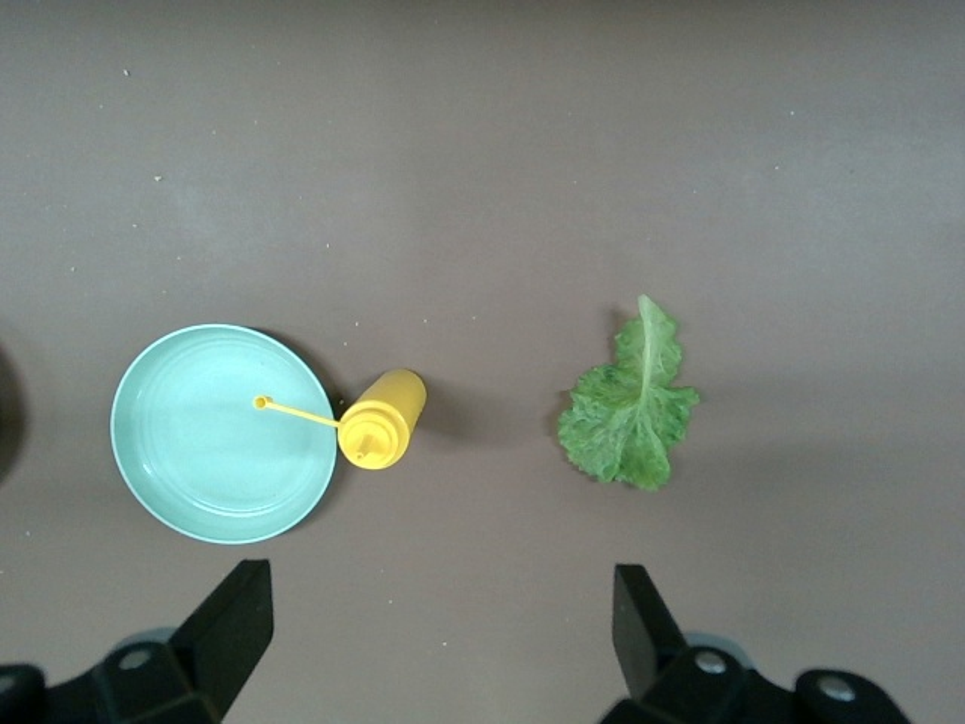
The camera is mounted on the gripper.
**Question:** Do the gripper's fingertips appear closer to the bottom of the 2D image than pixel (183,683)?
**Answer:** No

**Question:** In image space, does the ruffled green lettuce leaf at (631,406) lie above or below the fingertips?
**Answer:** Above

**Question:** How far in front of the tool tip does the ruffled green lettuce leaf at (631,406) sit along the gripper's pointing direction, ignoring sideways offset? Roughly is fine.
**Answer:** 0.34 meters

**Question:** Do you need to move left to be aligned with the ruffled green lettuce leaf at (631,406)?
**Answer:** No

